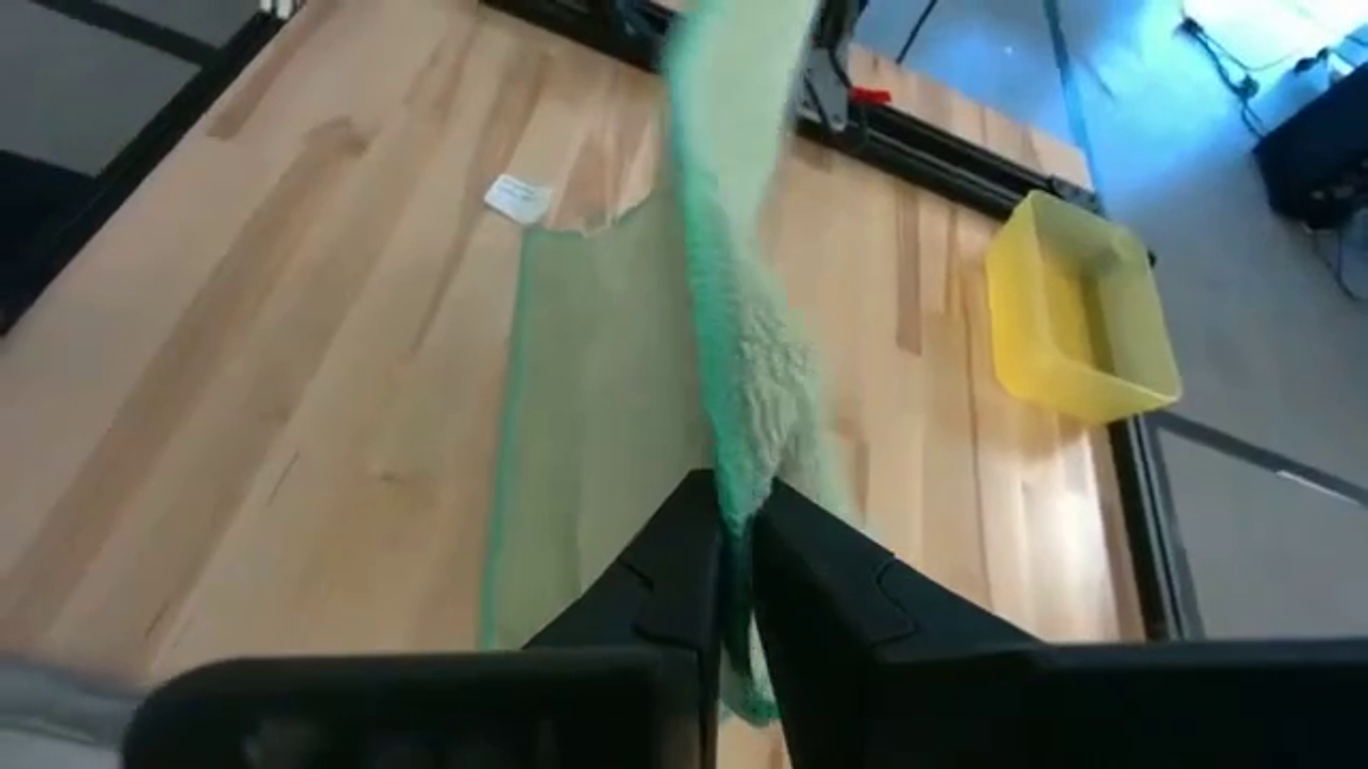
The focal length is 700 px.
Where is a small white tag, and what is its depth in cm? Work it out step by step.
Location: (516, 199)
Endpoints: (489, 191), (546, 209)
Size in pixels = sqrt((546 - 489)^2 + (209 - 191)^2) = 60 px
True size: about 4.1 cm
Depth = focal length * true size / size in pixels = 700 * 4.1 / 60 = 47.8 cm
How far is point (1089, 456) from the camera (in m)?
0.568
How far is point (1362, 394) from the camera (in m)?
2.409
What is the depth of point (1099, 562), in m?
0.518
